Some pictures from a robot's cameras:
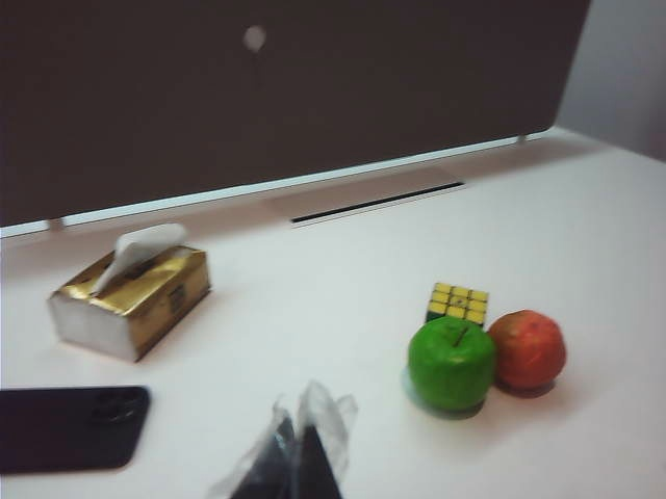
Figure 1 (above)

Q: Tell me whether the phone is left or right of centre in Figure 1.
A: left
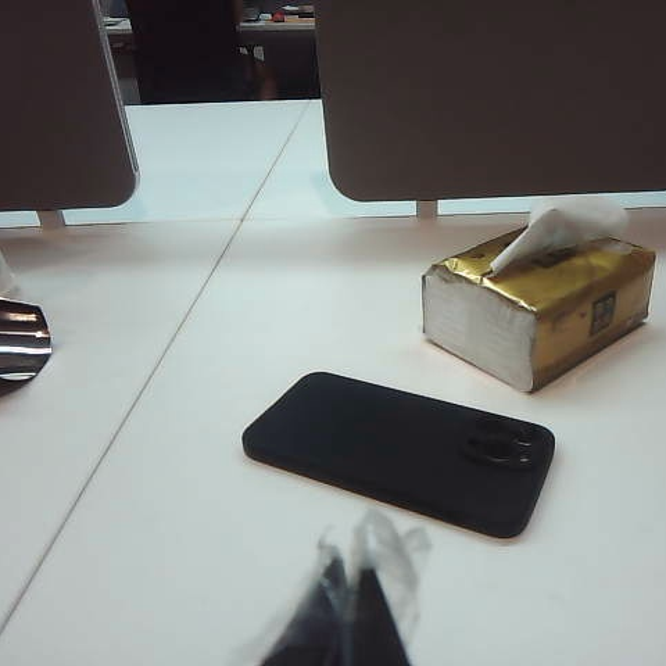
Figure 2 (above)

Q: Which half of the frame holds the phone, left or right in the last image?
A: right
